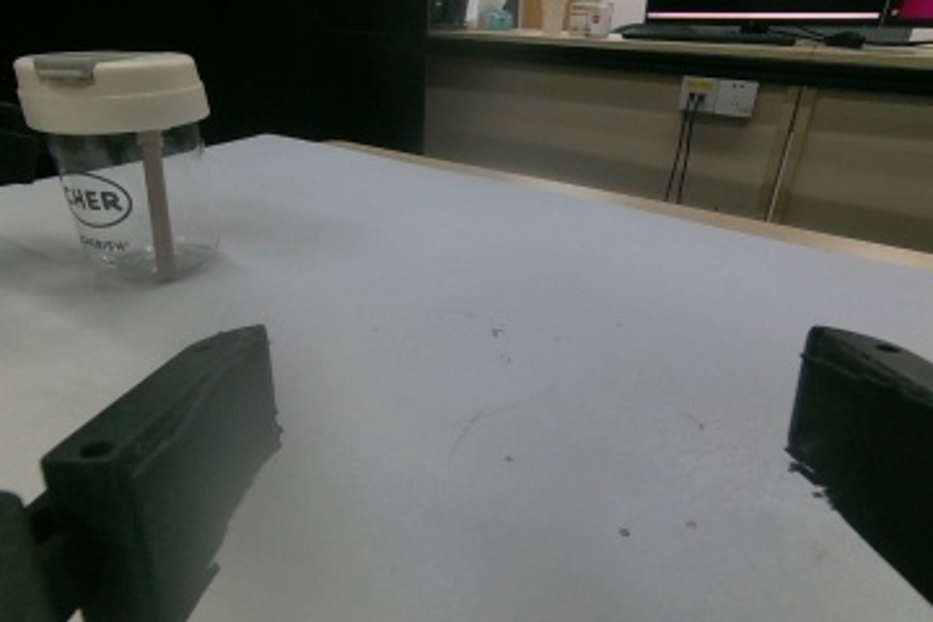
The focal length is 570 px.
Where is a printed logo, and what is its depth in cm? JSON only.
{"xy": [99, 200], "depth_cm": 28.4}
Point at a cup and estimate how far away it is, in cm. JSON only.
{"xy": [112, 104], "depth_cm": 26.2}
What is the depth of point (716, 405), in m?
0.23
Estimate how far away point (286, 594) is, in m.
0.15
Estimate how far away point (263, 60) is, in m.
1.04
